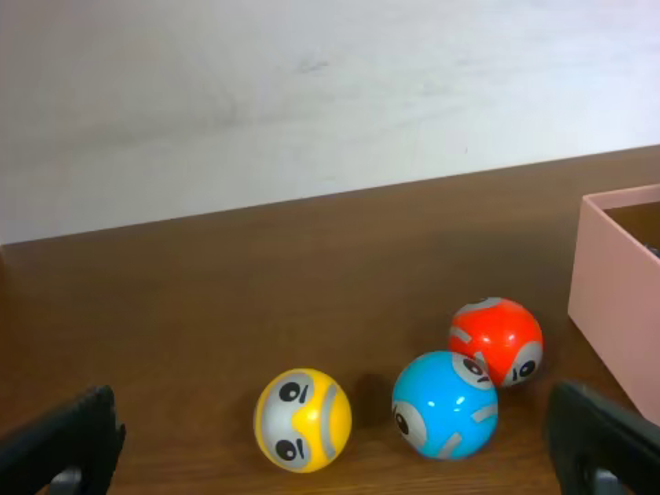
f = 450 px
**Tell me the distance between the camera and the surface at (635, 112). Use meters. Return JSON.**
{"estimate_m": 0.567}

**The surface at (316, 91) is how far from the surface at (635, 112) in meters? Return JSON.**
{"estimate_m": 0.414}

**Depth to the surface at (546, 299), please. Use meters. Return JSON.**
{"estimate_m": 0.363}

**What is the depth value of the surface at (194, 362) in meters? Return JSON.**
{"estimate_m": 0.372}

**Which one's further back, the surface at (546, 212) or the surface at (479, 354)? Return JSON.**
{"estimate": "surface at (546, 212)"}

